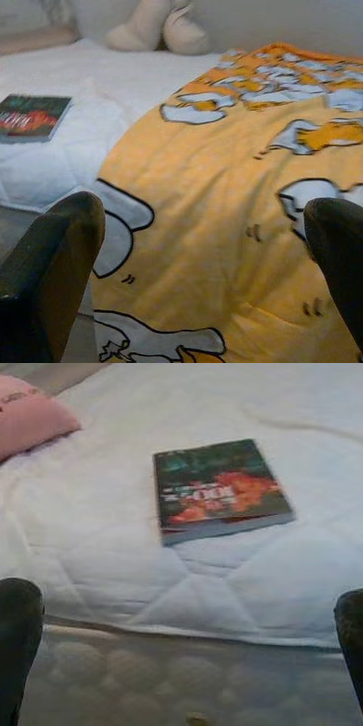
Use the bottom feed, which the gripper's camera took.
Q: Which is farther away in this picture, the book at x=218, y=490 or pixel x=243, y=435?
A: Pixel x=243, y=435
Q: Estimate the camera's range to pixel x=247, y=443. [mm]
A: Around 647 mm
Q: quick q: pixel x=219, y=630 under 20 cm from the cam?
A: No
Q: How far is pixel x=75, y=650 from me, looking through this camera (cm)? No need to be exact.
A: Around 52 cm
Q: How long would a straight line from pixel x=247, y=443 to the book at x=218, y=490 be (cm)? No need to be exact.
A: Around 13 cm
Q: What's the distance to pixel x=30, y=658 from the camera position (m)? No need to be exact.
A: Around 0.09 m
